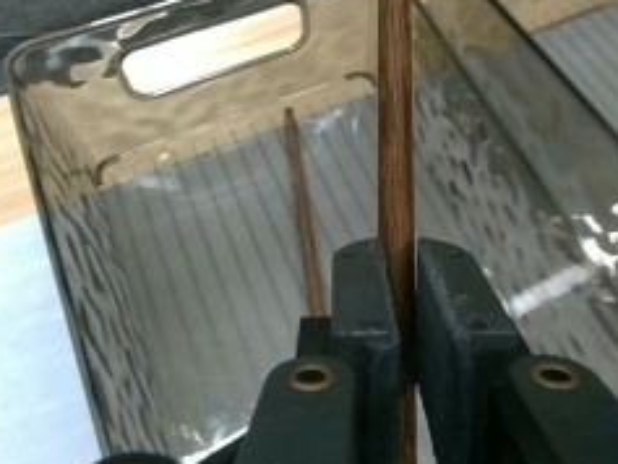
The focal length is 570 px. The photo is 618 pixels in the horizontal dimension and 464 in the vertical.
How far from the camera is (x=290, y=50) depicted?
0.877 ft

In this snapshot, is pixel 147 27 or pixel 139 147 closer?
pixel 147 27

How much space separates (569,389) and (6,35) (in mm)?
1517

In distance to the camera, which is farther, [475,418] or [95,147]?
[95,147]

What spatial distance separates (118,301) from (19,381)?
2.33 inches

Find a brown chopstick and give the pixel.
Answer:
(395, 105)

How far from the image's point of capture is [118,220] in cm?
26.6

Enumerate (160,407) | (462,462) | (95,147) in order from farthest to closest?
(95,147) → (160,407) → (462,462)

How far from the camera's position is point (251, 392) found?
22.5cm

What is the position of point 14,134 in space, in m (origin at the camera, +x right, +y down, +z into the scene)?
(-0.158, -0.053, 0.316)

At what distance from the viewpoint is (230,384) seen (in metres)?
0.23

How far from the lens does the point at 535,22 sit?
0.30 m

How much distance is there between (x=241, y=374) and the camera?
0.23m

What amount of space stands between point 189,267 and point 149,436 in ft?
0.26

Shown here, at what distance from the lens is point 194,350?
234mm

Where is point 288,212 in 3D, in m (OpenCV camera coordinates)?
(-0.009, -0.009, 0.261)

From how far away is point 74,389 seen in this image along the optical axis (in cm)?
23.6

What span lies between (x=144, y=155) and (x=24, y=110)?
7.3 centimetres
